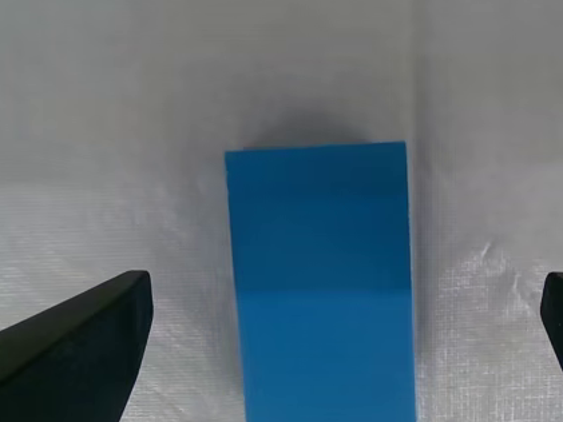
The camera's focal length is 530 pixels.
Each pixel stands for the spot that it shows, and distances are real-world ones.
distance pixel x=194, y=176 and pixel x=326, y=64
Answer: around 5.1 cm
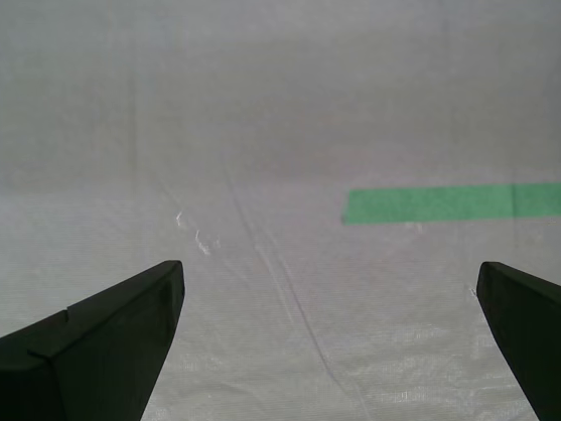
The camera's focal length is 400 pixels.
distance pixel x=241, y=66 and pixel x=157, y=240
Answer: around 10.5 cm
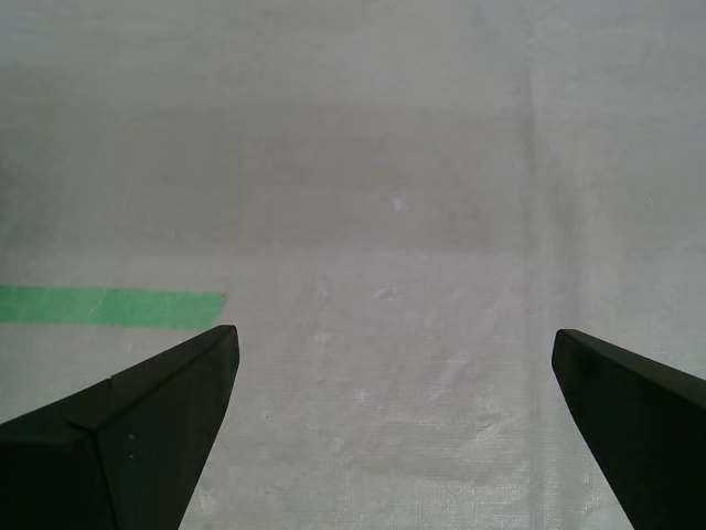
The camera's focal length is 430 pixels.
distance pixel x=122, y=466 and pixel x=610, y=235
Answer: around 25.2 cm
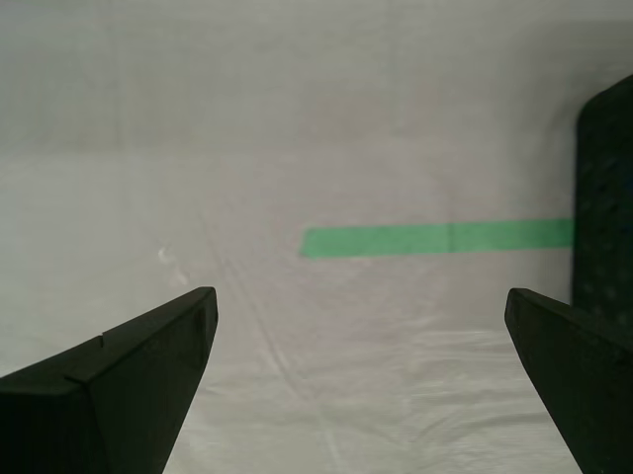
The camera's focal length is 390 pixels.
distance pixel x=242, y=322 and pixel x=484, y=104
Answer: around 20.8 cm
